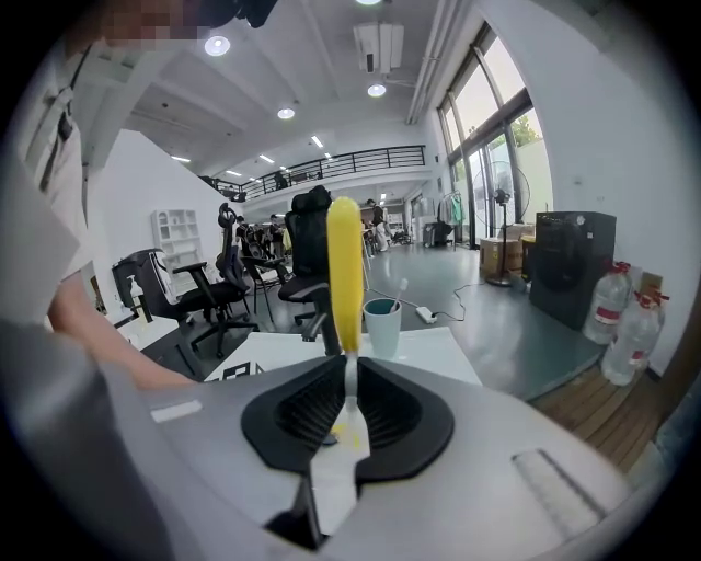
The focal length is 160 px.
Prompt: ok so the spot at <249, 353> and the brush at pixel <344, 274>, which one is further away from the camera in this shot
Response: the spot at <249, 353>

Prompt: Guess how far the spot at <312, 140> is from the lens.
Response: 4.440 meters

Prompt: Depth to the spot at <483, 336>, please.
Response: 0.943 meters

